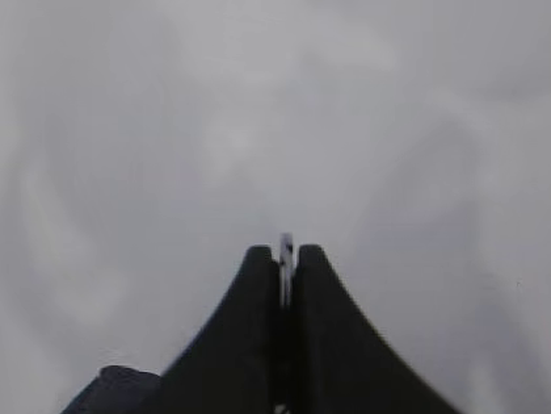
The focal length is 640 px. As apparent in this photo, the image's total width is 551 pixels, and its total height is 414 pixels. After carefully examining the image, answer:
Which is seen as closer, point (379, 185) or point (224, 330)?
point (224, 330)

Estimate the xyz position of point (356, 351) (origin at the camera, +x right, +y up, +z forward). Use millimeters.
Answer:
(10, -18, 84)

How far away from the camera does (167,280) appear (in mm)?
290

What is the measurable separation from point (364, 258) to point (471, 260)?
0.04m

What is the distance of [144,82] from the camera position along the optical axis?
31.4cm

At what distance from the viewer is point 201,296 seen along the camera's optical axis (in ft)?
0.93

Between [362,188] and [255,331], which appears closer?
[255,331]

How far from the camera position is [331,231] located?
0.27 m

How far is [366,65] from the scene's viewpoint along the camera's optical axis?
27.7 centimetres

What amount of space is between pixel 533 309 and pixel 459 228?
0.04 m

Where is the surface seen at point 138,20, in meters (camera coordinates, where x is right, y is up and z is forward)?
(-0.070, 0.095, 0.323)

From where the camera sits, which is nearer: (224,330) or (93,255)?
(224,330)

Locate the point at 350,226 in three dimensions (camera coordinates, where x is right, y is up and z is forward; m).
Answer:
(0.031, -0.008, 0.266)

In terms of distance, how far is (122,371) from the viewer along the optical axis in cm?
28.9

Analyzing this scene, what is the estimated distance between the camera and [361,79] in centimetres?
27.7

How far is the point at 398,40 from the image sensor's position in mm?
274

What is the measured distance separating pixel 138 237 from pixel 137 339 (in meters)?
0.04

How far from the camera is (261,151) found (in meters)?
0.29

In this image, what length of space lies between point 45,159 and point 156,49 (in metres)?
0.08

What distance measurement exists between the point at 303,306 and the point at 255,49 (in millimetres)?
221

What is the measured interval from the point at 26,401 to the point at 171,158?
126 mm
